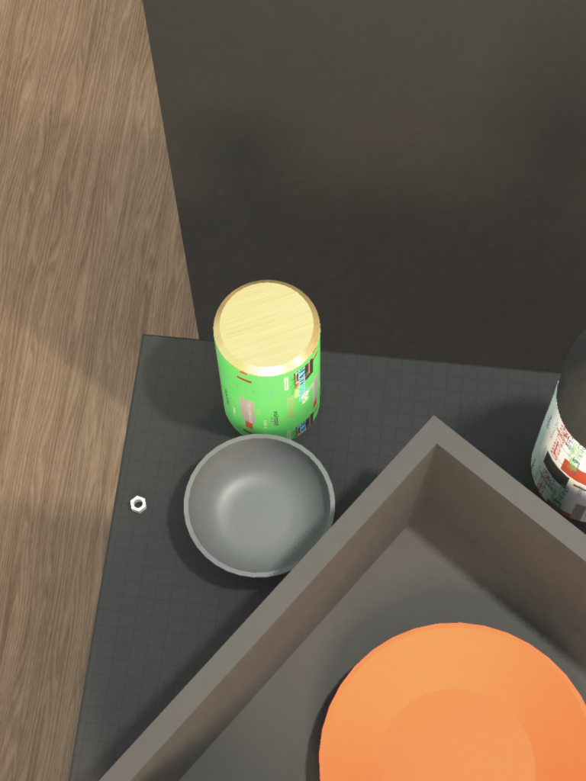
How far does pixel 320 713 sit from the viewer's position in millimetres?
942

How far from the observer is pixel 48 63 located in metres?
2.125

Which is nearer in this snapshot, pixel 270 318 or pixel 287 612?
pixel 287 612

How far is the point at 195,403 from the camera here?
1033 millimetres

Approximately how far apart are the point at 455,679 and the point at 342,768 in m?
0.092

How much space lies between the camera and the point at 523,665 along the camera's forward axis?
934mm

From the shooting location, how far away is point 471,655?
0.941 metres

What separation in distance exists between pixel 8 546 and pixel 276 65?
0.966 metres

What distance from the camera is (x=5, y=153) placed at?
206.7cm

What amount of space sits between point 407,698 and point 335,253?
46.1cm

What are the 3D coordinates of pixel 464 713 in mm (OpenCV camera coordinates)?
(107, 202, 937)

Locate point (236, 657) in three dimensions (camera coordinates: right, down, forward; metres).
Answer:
(-0.031, 0.150, 0.839)

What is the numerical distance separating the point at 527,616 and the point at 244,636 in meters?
0.216

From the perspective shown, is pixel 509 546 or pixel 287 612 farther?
pixel 509 546

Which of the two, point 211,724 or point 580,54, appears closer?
point 211,724

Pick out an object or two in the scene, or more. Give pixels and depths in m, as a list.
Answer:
- bowl [259,505]: 0.999 m

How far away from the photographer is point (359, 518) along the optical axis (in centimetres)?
87.0

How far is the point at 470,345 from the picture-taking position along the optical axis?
1416mm
